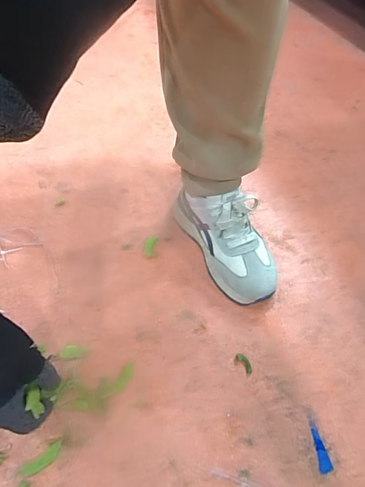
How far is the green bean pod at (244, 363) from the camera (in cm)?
45.2
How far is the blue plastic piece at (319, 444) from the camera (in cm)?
39.3
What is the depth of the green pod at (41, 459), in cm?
37.4
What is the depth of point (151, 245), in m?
0.573
